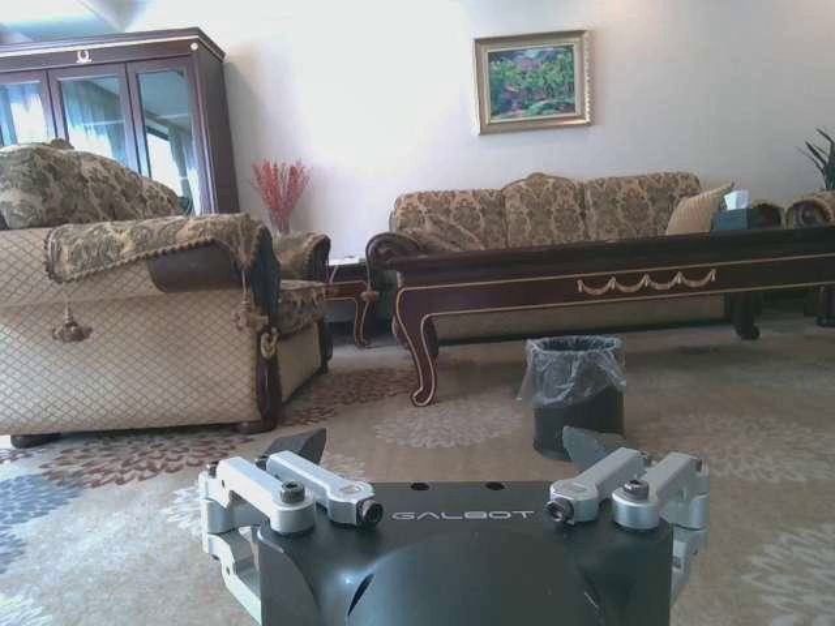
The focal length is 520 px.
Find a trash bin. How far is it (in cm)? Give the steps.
Pixel: (576, 384)
Edge pixels: (525, 399), (621, 395)
Apparent span = sqrt((621 - 525)^2 + (399 - 395)^2) = 96 px
Actual span ≈ 21.8 cm
Distance = focal length * actual span / apparent span = 520 * 21.8 / 96 = 118.1 cm
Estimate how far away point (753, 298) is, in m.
2.34
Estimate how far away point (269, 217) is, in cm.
361.8
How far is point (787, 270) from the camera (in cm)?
167.2
